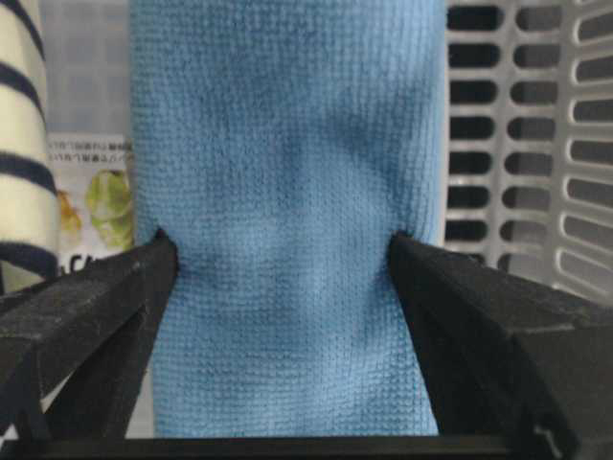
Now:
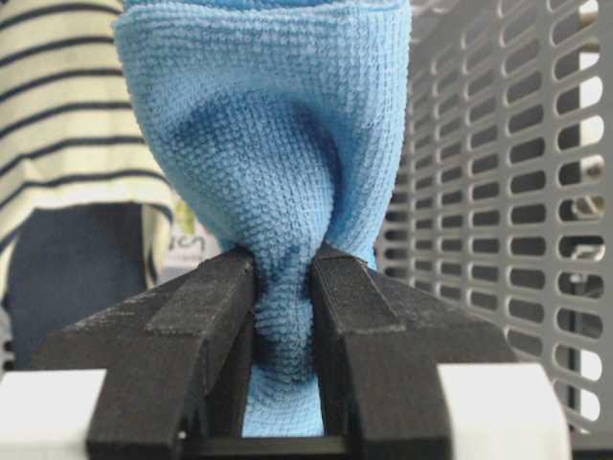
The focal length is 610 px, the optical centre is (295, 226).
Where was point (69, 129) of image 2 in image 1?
out of view
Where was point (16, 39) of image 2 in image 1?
out of view
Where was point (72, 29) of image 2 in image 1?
out of view
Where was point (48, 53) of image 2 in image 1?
out of view
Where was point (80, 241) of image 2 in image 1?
out of view
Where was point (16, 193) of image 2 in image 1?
out of view
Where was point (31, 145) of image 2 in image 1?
out of view
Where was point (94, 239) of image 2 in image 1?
out of view
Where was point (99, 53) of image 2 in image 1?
out of view
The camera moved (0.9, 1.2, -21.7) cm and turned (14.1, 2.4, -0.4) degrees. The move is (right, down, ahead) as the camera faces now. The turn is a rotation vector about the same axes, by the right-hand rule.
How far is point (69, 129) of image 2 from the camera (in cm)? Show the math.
Same point in image 1: out of view, so can't triangulate
Depth by eye ≈ 33.4 cm
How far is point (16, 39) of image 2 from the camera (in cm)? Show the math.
Same point in image 1: out of view, so can't triangulate
Depth by eye ≈ 32.9 cm
